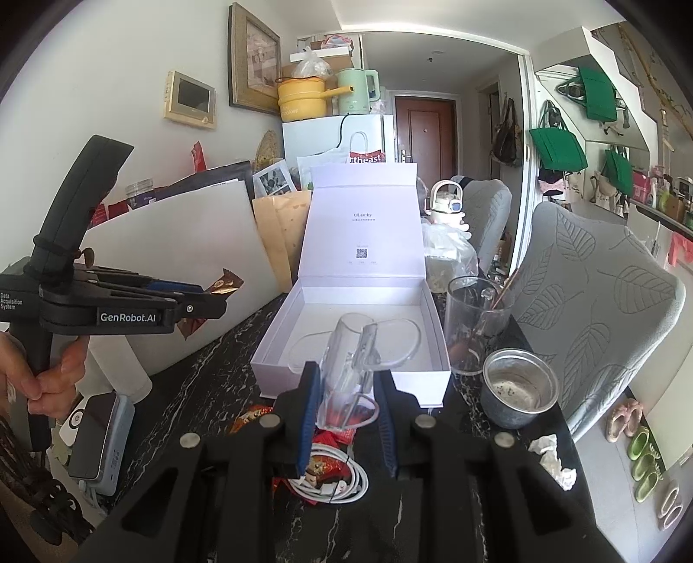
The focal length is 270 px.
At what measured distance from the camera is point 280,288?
0.536m

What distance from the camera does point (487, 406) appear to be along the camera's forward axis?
0.247m

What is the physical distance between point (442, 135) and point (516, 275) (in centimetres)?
378.1

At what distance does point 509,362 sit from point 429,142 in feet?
13.432

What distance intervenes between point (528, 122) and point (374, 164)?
1.834 m

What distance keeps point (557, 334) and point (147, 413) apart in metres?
0.705

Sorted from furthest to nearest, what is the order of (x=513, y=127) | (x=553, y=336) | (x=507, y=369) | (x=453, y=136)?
(x=453, y=136)
(x=513, y=127)
(x=553, y=336)
(x=507, y=369)

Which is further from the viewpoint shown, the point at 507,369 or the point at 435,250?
the point at 435,250

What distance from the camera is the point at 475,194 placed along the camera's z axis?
2.687 ft

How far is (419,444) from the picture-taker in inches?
2.70

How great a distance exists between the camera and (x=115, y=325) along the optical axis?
9.4cm

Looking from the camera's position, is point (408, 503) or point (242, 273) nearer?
point (408, 503)

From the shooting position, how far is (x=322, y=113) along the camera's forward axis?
1023 mm

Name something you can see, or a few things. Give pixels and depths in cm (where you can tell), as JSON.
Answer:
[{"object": "metal cup", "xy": [515, 389], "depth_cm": 27.4}, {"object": "clear plastic stand", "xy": [356, 351]}, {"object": "packet", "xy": [215, 286], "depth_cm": 20.6}, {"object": "white cable", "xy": [342, 481]}, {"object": "glass jug", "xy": [473, 329]}, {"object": "box", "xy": [269, 358]}]

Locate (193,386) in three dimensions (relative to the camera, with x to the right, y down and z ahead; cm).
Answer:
(-21.7, 12.4, 32.5)

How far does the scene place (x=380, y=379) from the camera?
105 millimetres

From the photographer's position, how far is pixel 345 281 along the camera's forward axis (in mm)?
465

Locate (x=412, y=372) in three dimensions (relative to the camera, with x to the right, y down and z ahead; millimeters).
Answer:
(70, 74, 260)
